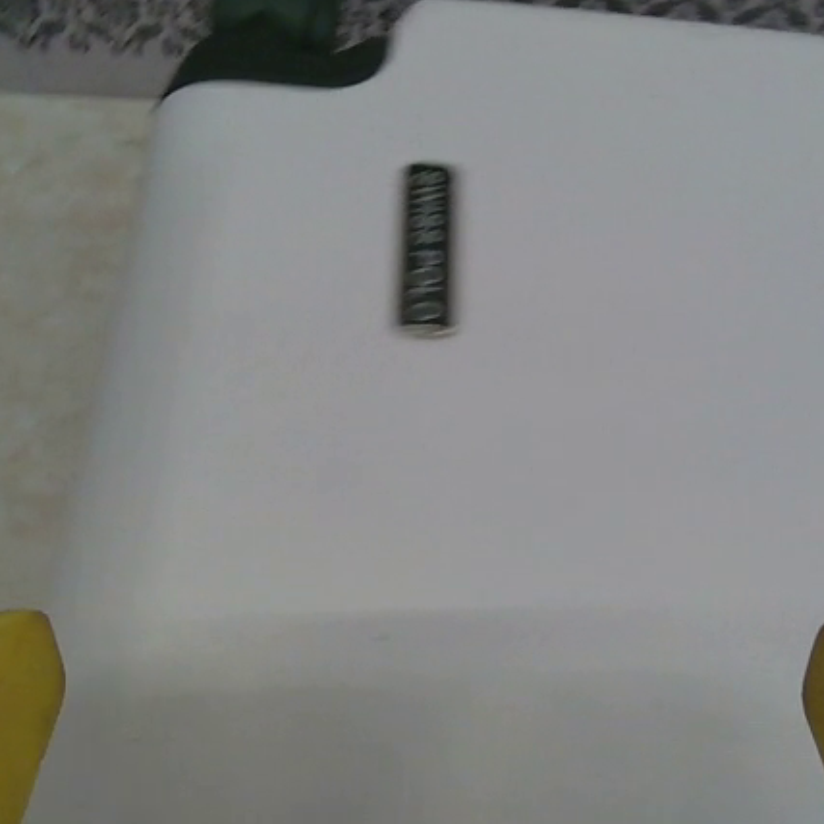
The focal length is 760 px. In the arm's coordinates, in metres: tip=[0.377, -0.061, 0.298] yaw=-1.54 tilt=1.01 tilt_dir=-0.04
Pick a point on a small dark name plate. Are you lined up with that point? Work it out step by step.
Small dark name plate: at (425, 247)
Where the gripper would land if lowered vertically: (395, 724)
Gap right in the picture ~ 0.004 m
Gap up in the picture ~ 0.116 m
Picture right, in the arm's axes = (cos(yaw), sin(yaw)) = (cos(-1.54), sin(-1.54)) = (0.031, -1.000)
Picture up, in the arm's axes = (-sin(yaw), cos(yaw)) = (1.000, 0.031)
Move = gap right * picture right + gap up * picture up = 0.004 * (0.031, -1.000) + 0.116 * (1.000, 0.031) = (0.116, 0.000) m
New position = tip + move = (0.377, -0.061) + (0.116, 0.000) = (0.493, -0.061) m
Distance to move = sqrt(0.116**2 + 0.000**2) = 0.116 m
Lined up (within 0.02 m)? 0.116 >= 0.02, so no
